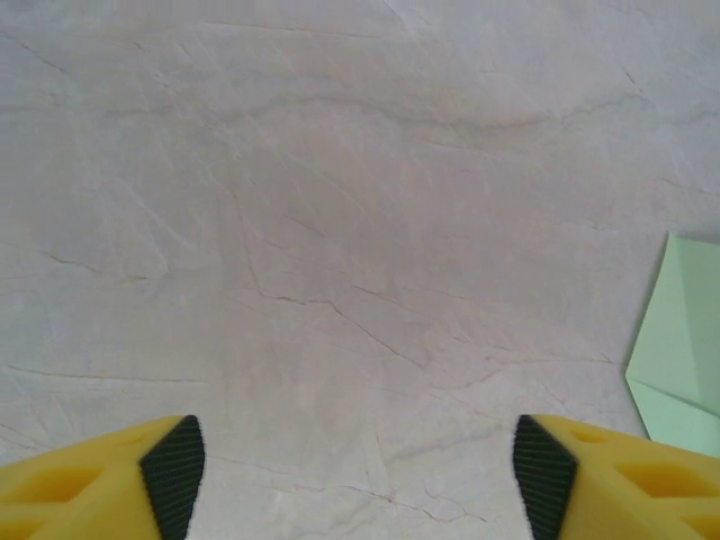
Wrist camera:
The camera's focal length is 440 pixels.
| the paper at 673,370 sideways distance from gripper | Right by 19.0 centimetres. |
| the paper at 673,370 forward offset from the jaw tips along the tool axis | 13.9 centimetres. |
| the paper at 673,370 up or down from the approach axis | Down. |
